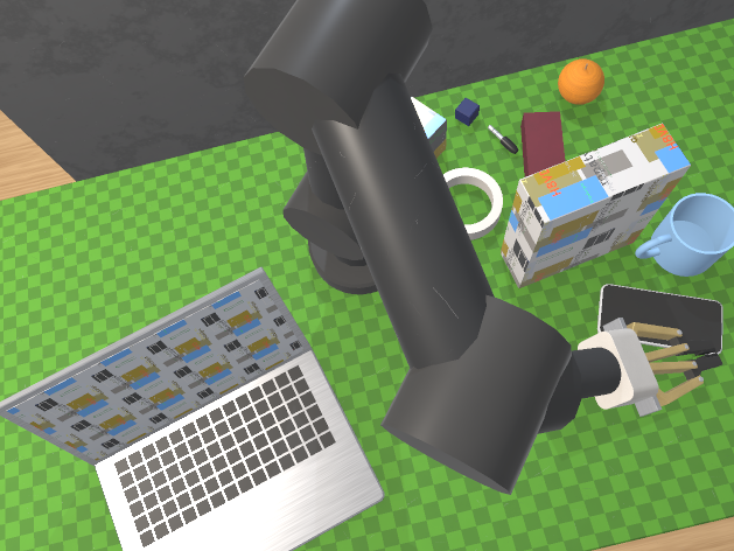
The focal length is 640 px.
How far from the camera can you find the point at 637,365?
560 mm

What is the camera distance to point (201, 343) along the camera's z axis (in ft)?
2.417

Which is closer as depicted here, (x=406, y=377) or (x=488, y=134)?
(x=406, y=377)

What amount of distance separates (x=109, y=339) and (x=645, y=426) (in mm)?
712

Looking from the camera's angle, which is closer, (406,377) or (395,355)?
(406,377)

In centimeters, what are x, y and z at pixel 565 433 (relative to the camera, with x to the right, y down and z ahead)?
(24.3, 19.4, 79.6)

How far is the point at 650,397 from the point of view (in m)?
0.568

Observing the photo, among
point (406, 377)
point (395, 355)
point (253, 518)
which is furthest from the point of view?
point (395, 355)

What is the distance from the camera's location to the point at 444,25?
1246mm

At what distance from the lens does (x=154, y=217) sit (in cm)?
95.5

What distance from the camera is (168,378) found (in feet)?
2.487

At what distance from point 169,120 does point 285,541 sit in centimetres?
89.9

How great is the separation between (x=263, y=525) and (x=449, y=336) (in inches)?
17.70

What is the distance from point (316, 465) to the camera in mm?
799

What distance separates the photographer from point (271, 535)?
77.6cm

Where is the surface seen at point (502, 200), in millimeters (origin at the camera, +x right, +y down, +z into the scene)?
(186, -103, 886)

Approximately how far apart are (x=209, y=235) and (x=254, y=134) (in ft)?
1.847
